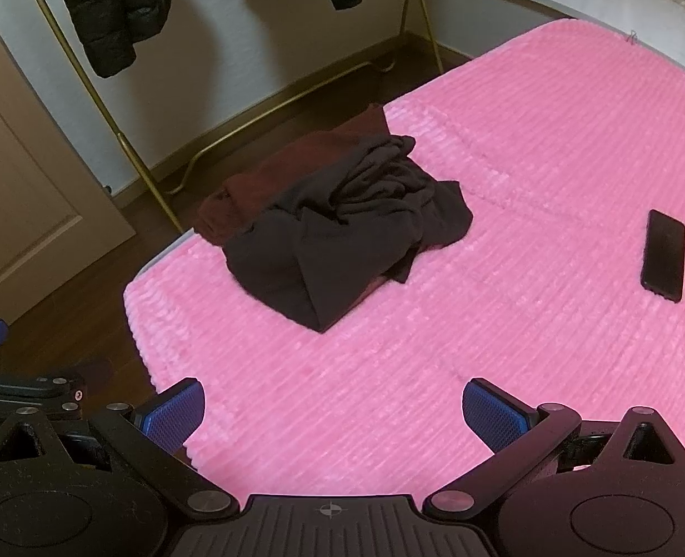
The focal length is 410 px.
Which is at less depth: the spot at (633, 381) or the spot at (571, 533)?
The spot at (571, 533).

Is the spot at (28, 349) nearer to the camera than the spot at (261, 299), or the other way round?
The spot at (261, 299).

Is the spot at (611, 89) nearer to the point the photo was taken from than the spot at (366, 163)?
No.

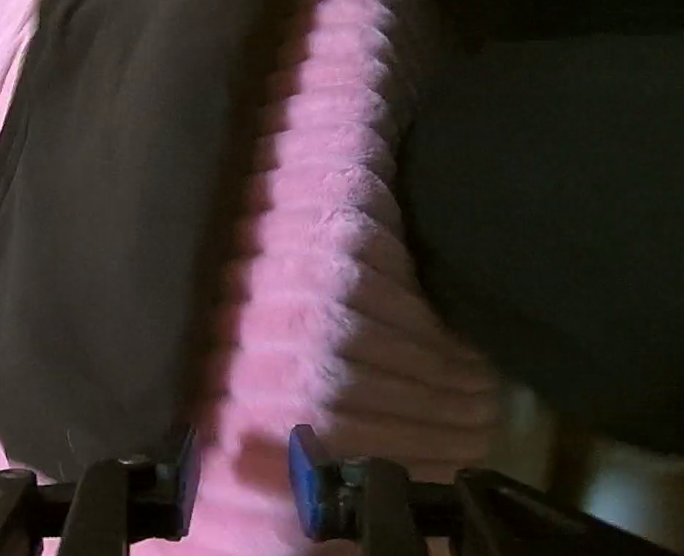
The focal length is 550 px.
Which is at less depth: the spot at (339, 480) or the spot at (502, 529)?
The spot at (502, 529).

Is the spot at (122, 479) nearer to the camera than the spot at (17, 547), or the other way round?
The spot at (17, 547).

Is the spot at (312, 516) nearer to the point the photo was taken from than the spot at (5, 488)?
No.

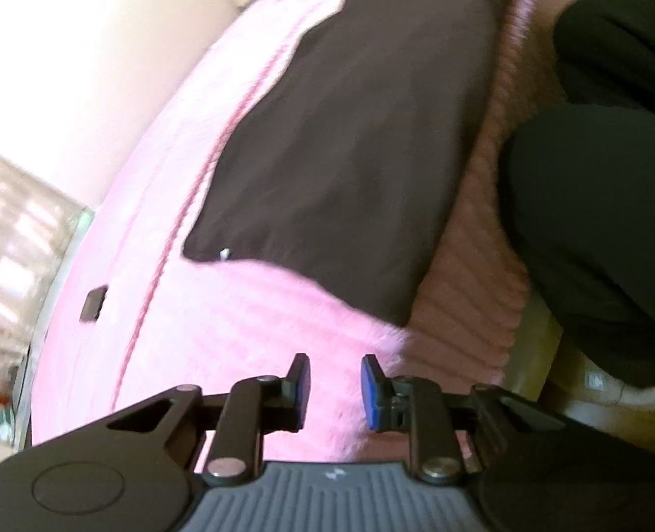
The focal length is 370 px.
Which is at less depth: the spot at (207, 44) or the spot at (262, 252)?
The spot at (262, 252).

Is the spot at (339, 20) nearer to the camera than the spot at (386, 210), or the other way round?
The spot at (386, 210).

Is the spot at (57, 251) nearer to the point the photo was taken from than the spot at (108, 91)?
No.

